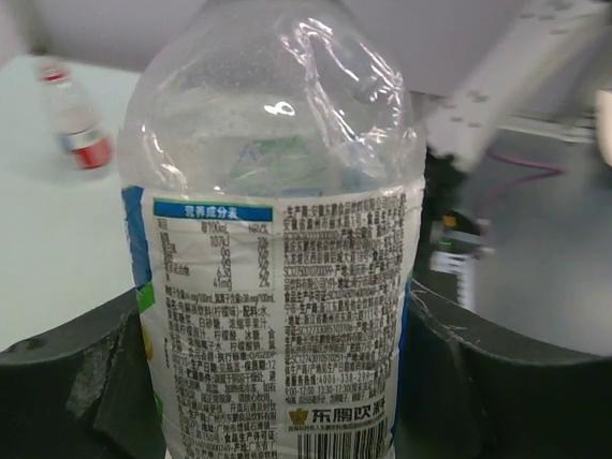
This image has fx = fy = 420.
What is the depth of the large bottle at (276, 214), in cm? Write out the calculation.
Physical size ≈ 5.7 cm
Endpoints: (127, 214), (419, 214)
Size in the image = 419 - 127 = 292 px
Depth = focal length × physical size / size in the image = 420 × 5.7 / 292 = 8.2 cm
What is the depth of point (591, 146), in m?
0.681
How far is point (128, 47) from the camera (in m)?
0.812
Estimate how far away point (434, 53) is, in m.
0.689
